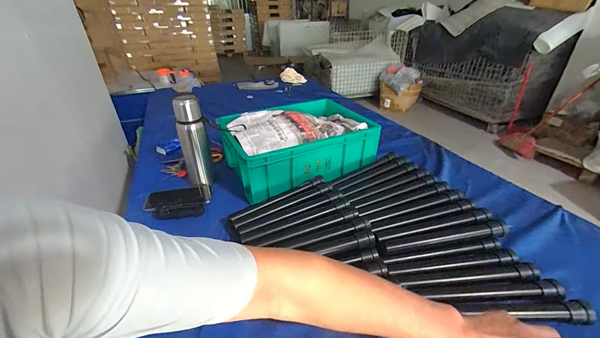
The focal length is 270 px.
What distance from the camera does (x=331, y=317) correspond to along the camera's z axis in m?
0.31

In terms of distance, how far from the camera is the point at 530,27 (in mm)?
2111

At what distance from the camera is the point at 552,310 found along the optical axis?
0.42 m

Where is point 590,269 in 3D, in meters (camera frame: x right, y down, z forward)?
(0.537, 0.185, 0.497)

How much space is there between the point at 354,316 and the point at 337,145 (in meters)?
0.47

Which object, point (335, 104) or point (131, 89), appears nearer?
point (335, 104)

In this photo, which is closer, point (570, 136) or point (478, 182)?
point (478, 182)

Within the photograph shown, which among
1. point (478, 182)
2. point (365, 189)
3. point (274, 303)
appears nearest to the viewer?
point (274, 303)

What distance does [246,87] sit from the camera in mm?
1558

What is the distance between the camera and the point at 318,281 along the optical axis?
0.30 m

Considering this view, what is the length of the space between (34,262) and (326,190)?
0.54 m

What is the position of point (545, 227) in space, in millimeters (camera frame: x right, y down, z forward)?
(547, 130, 598)

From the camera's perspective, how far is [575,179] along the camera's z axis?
1820 millimetres

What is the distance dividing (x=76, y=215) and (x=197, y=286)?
0.11 m

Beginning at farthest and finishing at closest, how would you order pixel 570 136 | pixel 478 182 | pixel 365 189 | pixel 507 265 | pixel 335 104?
1. pixel 570 136
2. pixel 335 104
3. pixel 478 182
4. pixel 365 189
5. pixel 507 265

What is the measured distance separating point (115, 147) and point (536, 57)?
3.00 metres

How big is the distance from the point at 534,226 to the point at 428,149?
1.234 ft

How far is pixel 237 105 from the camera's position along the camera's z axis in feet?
4.81

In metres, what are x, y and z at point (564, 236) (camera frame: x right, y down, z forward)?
(0.563, 0.144, 0.572)

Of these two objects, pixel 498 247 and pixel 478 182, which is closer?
pixel 498 247

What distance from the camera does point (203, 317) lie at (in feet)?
0.79

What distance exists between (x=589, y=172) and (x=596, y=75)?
667 millimetres

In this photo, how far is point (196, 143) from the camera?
2.217 ft
